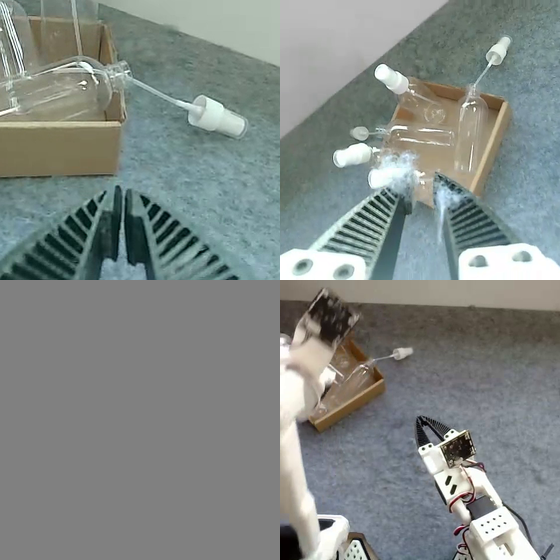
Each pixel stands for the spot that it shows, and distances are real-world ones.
What's the distance between the spot at (229, 94) and the spot at (7, 240)?
225 mm
How far off is the spot at (198, 34) from whoever took this picture?
471 mm
Give me the direct distance from the spot at (257, 88) to the spot at (179, 178).
150 mm
